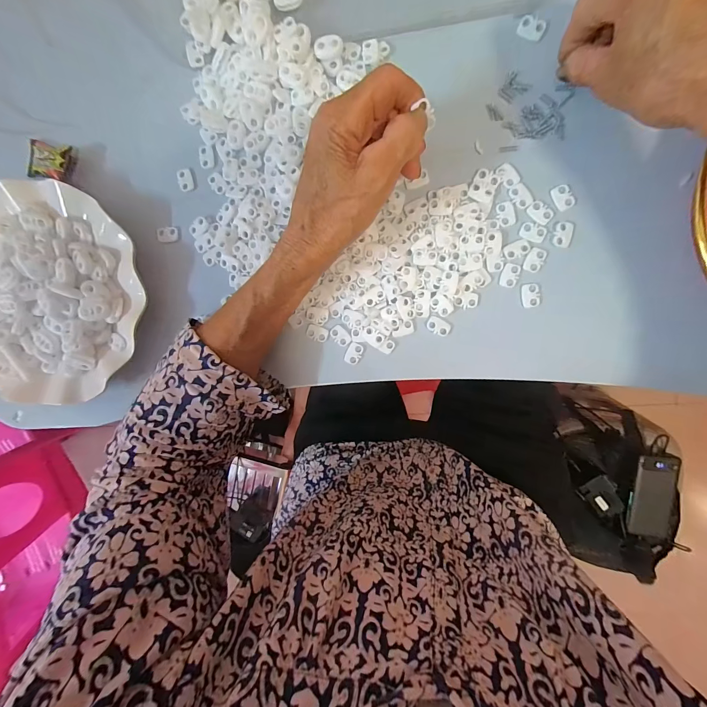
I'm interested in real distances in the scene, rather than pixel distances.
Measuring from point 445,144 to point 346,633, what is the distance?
0.341 meters

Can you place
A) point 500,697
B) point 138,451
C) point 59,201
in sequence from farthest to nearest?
point 59,201, point 138,451, point 500,697

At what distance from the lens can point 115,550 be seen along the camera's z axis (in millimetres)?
193

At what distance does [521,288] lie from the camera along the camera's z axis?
0.820ft

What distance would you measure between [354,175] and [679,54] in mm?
160

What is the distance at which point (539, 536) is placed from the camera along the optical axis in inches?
9.30

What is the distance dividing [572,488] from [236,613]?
0.613m

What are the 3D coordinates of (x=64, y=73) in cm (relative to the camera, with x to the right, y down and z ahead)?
(-25.4, -24.5, 28.4)

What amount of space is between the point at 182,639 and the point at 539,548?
9.08 inches

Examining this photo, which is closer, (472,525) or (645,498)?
(472,525)

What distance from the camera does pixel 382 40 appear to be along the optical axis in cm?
24.9

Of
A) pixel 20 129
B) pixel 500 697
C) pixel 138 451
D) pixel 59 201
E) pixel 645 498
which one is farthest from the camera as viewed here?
pixel 645 498

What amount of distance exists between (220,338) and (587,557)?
2.446 feet

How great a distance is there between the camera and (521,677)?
18.2 centimetres

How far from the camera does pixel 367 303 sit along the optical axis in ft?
0.862

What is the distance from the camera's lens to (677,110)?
15.9cm

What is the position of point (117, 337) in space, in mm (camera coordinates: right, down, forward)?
(-203, -14, 278)

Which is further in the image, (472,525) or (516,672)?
(472,525)

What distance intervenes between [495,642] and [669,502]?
0.637 meters

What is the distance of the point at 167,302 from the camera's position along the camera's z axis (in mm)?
292

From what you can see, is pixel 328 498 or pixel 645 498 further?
pixel 645 498

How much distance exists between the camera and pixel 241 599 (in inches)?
8.25

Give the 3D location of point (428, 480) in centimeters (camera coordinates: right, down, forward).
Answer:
(8.1, 13.8, 35.1)
